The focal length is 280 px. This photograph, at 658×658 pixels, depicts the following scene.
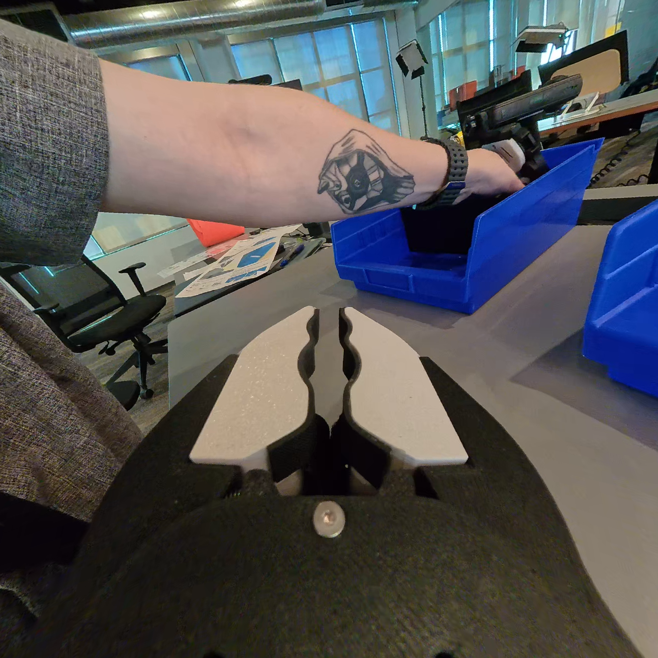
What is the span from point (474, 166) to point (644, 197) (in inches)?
12.64

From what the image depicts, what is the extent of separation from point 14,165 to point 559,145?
2.28m

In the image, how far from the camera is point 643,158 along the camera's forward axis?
2734 millimetres

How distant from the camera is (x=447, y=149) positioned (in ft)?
0.93

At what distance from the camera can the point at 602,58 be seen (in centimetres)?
163.1

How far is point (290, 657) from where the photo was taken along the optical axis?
36 millimetres

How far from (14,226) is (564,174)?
486 millimetres

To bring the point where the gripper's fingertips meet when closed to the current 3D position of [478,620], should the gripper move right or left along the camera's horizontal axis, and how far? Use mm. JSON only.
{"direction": "right", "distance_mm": 21}

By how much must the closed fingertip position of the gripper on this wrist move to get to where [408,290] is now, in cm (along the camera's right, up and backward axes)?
(9.1, 3.5, -17.0)

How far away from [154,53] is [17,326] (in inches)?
214.29

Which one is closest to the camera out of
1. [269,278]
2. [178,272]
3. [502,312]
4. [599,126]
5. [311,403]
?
[311,403]

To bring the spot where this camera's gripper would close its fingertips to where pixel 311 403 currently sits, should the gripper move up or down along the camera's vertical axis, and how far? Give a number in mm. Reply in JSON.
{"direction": "down", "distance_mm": 29}

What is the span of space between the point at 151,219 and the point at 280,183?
5082 millimetres

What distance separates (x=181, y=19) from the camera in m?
3.16

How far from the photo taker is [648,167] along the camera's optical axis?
2512 millimetres

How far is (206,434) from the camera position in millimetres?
69

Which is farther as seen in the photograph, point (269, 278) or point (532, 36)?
point (532, 36)

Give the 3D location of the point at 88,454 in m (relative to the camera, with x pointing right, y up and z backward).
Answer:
(-0.158, -0.083, -0.182)

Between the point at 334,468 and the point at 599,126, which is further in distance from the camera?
the point at 599,126

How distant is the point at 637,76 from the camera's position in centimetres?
378.7

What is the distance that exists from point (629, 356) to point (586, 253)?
24.1 cm

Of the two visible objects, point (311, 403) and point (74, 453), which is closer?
point (311, 403)

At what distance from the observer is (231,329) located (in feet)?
1.46

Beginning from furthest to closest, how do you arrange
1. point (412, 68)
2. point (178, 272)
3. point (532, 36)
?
point (412, 68), point (532, 36), point (178, 272)

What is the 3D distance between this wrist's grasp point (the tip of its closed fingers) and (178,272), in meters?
1.36

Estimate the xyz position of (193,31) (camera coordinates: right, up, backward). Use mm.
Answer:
(-1638, 3585, -3329)

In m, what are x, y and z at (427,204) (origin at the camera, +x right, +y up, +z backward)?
(0.112, 0.142, -0.315)
